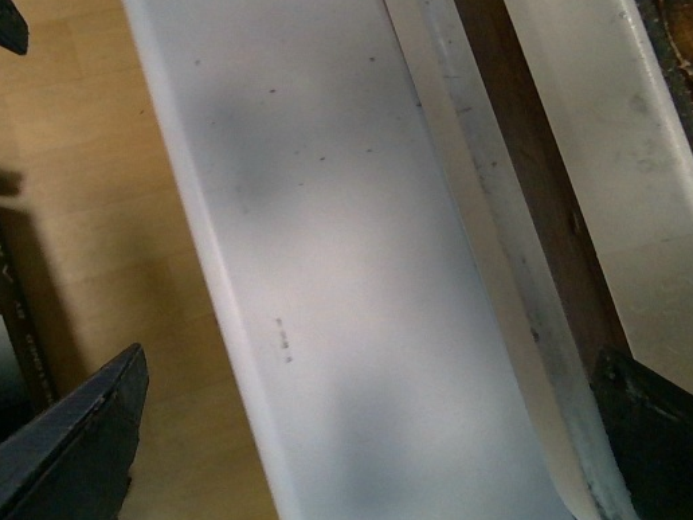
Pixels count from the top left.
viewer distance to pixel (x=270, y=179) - 25.2 cm
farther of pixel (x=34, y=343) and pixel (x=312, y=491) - Pixel (x=34, y=343)
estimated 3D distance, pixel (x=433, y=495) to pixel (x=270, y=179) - 16.5 cm
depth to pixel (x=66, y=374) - 90.1 cm
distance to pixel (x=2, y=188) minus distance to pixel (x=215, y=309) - 65.9 cm
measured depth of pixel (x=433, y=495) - 25.2 cm
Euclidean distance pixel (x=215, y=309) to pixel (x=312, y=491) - 9.2 cm
